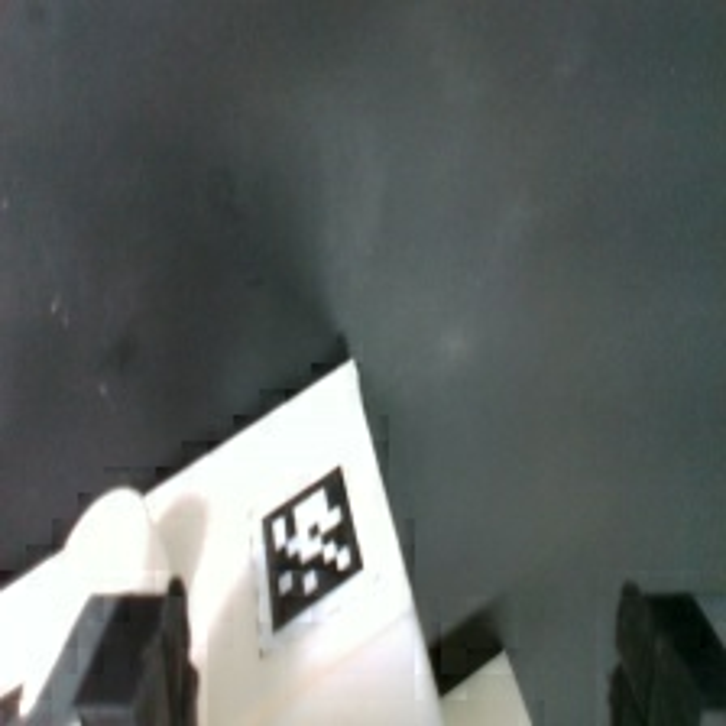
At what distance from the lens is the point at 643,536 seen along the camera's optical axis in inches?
7.95

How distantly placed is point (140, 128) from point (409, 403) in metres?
0.081

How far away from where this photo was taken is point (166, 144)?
111 mm

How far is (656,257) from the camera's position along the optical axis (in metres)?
0.161

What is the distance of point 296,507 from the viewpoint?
123 mm

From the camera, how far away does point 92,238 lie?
0.112 metres

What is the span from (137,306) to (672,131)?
14.8 cm

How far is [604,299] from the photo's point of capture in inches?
6.29

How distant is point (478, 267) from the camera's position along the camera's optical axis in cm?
14.3

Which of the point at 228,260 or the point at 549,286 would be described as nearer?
the point at 228,260

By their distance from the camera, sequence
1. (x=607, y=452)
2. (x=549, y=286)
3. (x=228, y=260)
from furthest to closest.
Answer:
1. (x=607, y=452)
2. (x=549, y=286)
3. (x=228, y=260)

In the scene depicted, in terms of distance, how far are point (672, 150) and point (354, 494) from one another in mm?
110

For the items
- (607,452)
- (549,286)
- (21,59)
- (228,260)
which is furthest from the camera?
(607,452)

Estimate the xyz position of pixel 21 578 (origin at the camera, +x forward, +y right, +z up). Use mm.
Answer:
(129, -88, -31)

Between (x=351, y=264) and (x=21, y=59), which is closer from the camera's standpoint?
(x=21, y=59)

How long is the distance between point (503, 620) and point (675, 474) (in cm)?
7.3

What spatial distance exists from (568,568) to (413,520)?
7.0 centimetres

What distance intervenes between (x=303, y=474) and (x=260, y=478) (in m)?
0.011

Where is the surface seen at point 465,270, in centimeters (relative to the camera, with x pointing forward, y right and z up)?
(14.2, 2.7, 1.4)

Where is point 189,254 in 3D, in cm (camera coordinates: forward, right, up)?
(11.9, -4.2, 1.3)

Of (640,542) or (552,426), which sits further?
(640,542)

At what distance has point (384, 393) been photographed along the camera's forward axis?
0.147m

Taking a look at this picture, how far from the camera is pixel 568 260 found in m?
0.151
